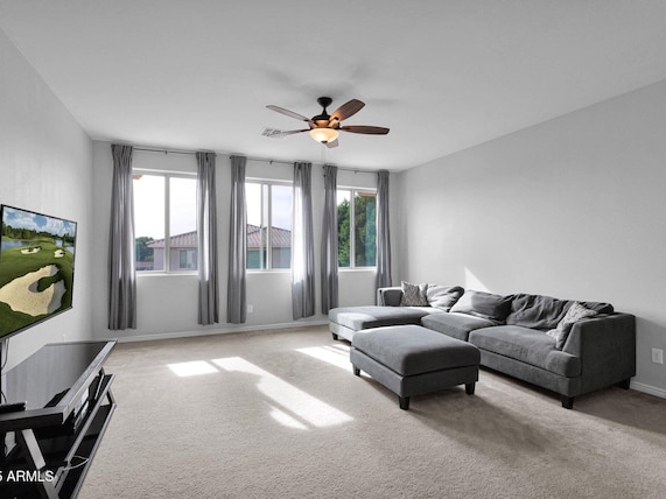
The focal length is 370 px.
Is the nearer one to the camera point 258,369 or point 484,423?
point 484,423

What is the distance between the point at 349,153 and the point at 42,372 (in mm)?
4616

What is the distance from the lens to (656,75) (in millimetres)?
3108

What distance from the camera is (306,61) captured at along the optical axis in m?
2.93

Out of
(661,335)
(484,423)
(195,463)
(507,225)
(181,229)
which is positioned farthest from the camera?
(181,229)

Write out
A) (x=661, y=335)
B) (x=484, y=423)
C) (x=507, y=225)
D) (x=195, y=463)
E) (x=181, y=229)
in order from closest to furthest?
(x=195, y=463) → (x=484, y=423) → (x=661, y=335) → (x=507, y=225) → (x=181, y=229)

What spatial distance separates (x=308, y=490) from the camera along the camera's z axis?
201 centimetres

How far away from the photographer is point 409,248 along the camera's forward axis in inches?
269

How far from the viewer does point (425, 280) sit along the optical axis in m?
6.39

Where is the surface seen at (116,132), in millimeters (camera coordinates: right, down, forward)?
(-2729, -1478, 4756)

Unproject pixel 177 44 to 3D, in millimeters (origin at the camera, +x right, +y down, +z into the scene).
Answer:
(-1124, -1487, 2729)

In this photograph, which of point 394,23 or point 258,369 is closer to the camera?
point 394,23

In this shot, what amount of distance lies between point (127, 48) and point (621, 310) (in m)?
4.83

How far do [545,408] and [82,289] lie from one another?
16.9 ft

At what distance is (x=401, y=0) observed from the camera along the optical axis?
224cm

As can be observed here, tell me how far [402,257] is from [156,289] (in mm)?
4232

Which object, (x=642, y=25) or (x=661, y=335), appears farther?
(x=661, y=335)

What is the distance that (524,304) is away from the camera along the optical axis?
13.9 ft

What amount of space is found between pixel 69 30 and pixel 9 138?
880 mm

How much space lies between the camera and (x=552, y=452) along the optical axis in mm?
2326

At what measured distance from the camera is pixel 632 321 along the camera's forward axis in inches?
133

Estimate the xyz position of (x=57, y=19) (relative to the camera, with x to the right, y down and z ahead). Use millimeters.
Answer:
(-1780, -1492, 2454)

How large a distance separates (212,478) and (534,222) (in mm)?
4197
